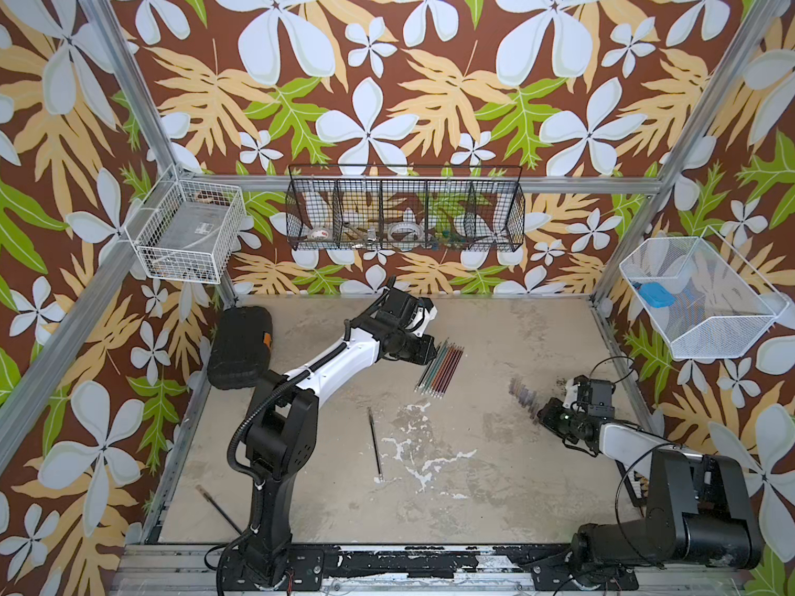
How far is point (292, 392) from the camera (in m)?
0.546
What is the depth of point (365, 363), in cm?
65.3
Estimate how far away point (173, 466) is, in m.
0.940
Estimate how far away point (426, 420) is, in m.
0.964
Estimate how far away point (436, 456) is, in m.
0.907
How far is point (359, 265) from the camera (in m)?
1.187
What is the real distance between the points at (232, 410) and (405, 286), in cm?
62.6
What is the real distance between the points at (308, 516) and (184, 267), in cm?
58.6
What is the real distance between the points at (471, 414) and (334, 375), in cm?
51.3
